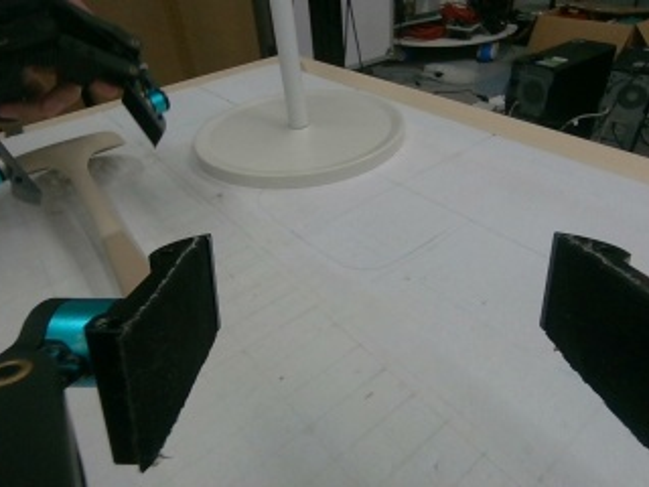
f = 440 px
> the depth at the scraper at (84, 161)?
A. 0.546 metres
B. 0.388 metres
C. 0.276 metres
B
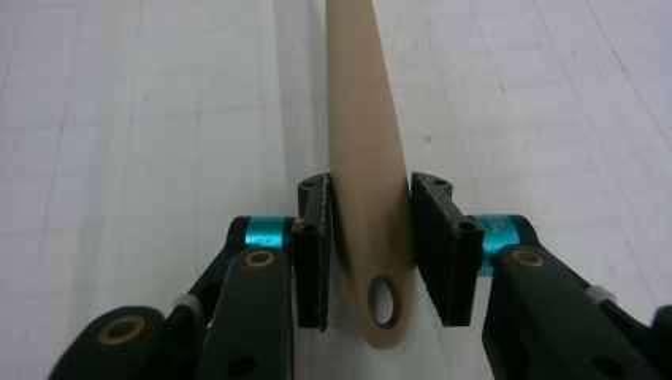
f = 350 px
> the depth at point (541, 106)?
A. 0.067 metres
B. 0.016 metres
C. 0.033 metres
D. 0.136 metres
D
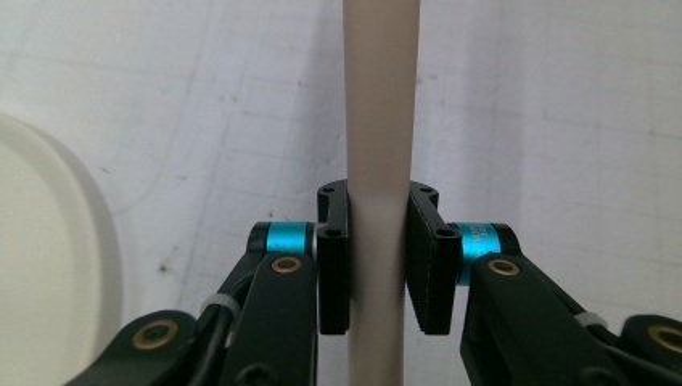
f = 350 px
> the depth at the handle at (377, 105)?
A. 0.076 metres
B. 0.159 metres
A
